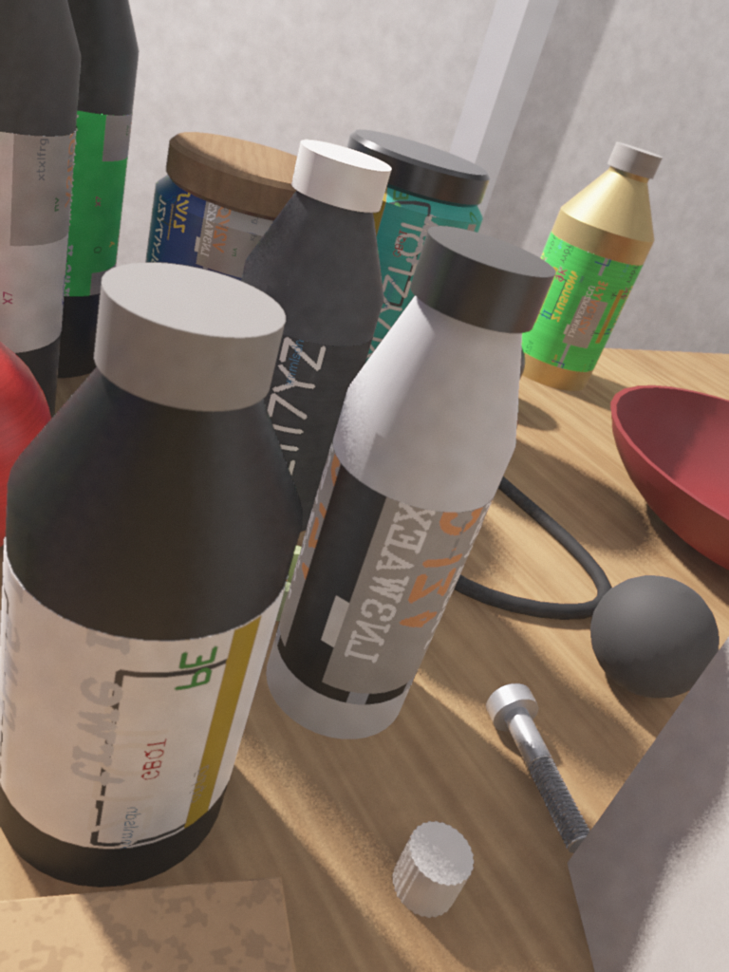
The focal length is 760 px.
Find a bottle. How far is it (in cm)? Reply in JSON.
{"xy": [406, 485], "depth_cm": 17.6}
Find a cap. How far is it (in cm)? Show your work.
Location: (432, 869)
Endpoints: (402, 853), (462, 886)
Apparent size = √((462 - 402)² + (886 - 853)²) = 68 px
Physical size ≈ 1.6 cm
Distance = focal length × physical size / apparent size = 760 × 1.6 / 68 = 17.9 cm
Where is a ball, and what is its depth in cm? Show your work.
Location: (654, 636)
Endpoints: (618, 683), (687, 586)
Apparent size = √((687 - 618)² + (683 - 586)²) = 119 px
Physical size ≈ 4.1 cm
Distance = focal length × physical size / apparent size = 760 × 4.1 / 119 = 26.2 cm
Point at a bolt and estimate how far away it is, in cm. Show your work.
Location: (517, 719)
Endpoints: (502, 687), (580, 844)
Apparent size = √((580 - 502)² + (844 - 687)²) = 175 px
Physical size ≈ 5.0 cm
Distance = focal length × physical size / apparent size = 760 × 5.0 / 175 = 21.7 cm
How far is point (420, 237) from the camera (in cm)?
34.6
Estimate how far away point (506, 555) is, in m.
0.328
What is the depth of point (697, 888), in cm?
15.4
